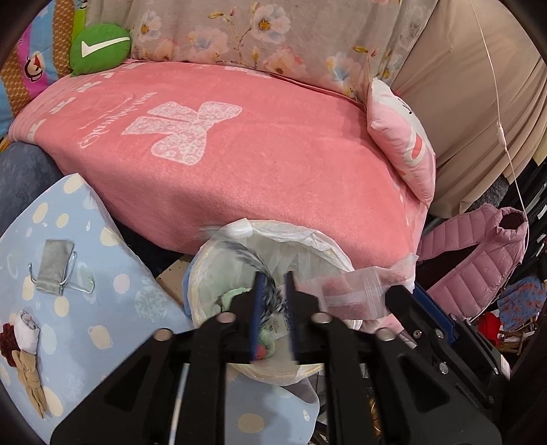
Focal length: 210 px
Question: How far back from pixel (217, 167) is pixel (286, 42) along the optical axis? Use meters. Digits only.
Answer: 0.233

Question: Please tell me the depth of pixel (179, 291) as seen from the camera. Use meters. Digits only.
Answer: 0.470

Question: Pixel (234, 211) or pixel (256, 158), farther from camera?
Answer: pixel (256, 158)

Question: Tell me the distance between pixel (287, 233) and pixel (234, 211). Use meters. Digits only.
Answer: 0.094

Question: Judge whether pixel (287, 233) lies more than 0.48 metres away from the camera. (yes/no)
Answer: No

